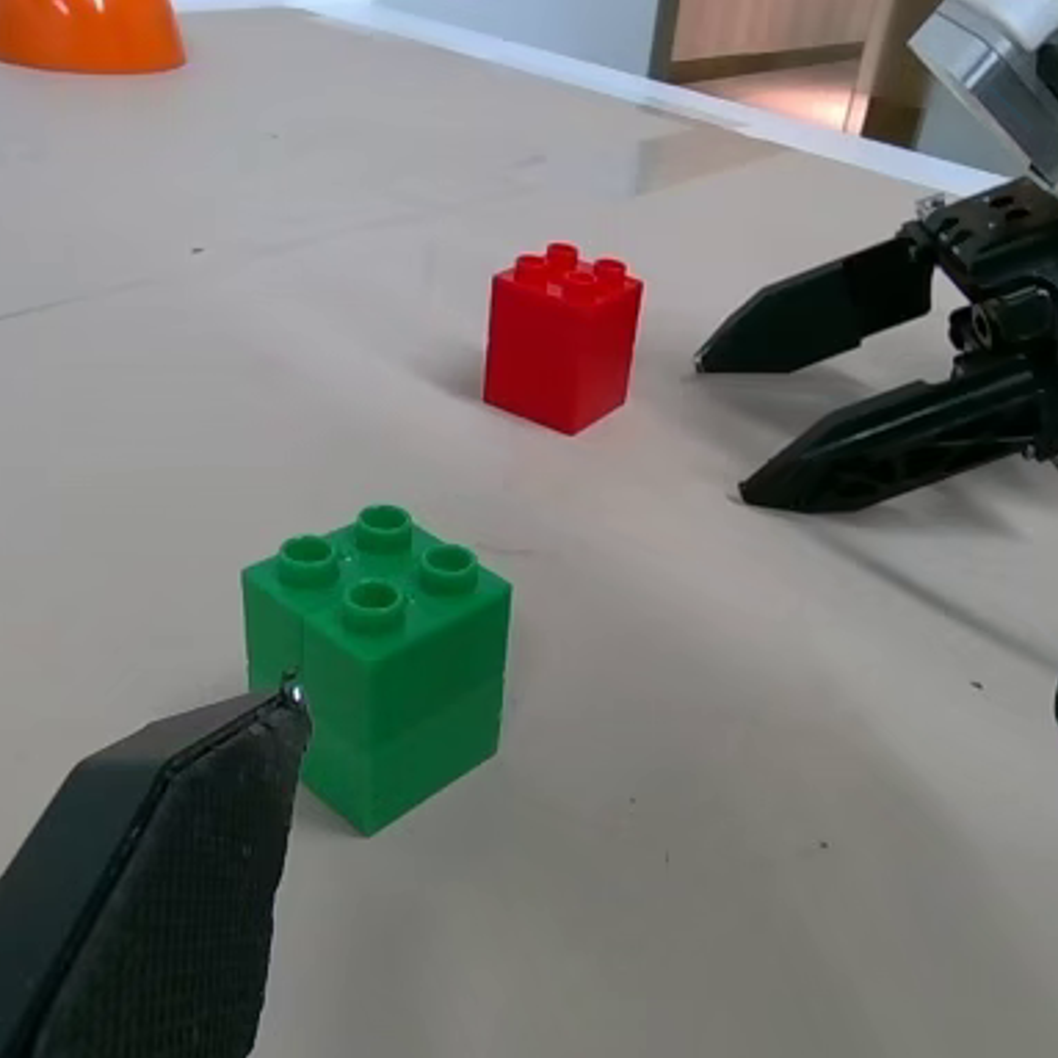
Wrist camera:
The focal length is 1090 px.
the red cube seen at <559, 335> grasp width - 4cm.
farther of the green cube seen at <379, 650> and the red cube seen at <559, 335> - The red cube.
